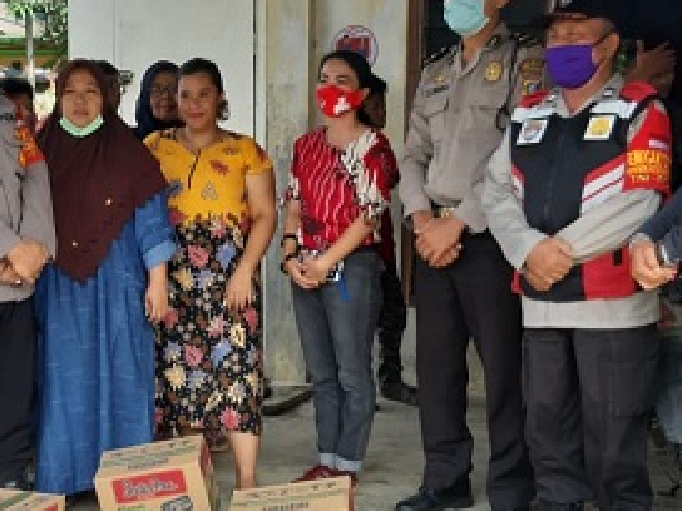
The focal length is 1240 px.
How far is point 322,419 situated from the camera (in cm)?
447

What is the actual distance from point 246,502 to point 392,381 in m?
2.78

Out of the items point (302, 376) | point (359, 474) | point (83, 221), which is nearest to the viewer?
point (83, 221)

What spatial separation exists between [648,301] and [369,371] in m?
1.16

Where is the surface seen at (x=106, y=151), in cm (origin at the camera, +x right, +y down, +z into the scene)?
(-77, -34, 401)

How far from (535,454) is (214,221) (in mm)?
1303

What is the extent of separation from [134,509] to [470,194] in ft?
4.69

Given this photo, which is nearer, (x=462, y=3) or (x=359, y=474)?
(x=462, y=3)

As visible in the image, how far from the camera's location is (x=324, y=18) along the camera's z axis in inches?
247

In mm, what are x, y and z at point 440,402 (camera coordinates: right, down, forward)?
(339, 506, 4279)

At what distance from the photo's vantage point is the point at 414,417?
5796 millimetres

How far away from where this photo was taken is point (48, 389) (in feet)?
13.4

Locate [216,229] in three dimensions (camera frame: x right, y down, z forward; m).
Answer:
(-0.42, -0.09, 4.16)

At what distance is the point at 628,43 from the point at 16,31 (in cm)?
1780

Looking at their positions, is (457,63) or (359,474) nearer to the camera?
(457,63)

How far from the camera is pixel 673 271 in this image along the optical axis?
3.17m

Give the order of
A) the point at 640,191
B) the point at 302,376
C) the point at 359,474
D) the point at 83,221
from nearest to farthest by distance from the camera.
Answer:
the point at 640,191
the point at 83,221
the point at 359,474
the point at 302,376

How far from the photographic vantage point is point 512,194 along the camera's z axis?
12.0ft

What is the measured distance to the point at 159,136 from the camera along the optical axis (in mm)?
4296

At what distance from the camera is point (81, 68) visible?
13.2 ft

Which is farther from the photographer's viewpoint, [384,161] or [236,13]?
[236,13]

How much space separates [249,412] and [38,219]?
0.98 metres

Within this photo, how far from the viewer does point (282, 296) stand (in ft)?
21.0
